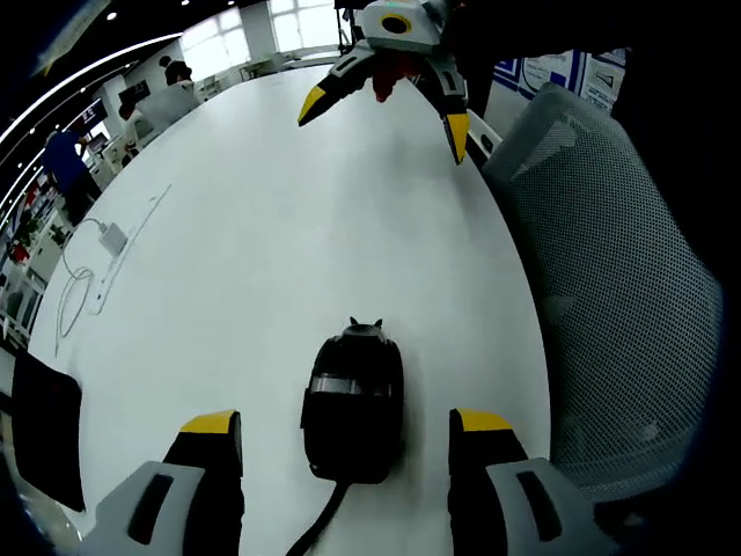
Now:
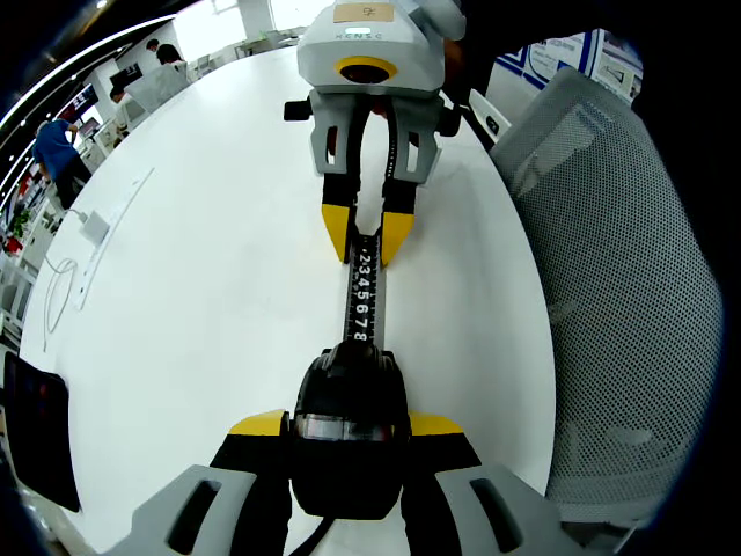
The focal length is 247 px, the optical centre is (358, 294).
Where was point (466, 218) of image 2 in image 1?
[459, 226]
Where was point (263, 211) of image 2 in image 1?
[276, 223]
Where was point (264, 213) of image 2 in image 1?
[277, 225]
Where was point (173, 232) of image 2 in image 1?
[189, 240]
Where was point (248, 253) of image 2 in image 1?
[263, 259]
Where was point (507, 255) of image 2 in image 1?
[498, 258]
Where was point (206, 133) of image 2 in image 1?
[217, 151]
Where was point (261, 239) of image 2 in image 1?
[274, 247]
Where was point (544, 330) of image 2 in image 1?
[536, 324]
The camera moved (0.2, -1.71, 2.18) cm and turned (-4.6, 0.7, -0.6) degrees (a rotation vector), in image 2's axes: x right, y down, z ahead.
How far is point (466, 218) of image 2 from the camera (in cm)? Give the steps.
Match in image 1: (459, 226)
Lens distortion: too large to triangulate
Depth ~ 21.7 cm
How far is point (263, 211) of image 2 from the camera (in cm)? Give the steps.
Match in image 1: (276, 223)
Lens distortion: too large to triangulate
Depth ~ 22.8 cm
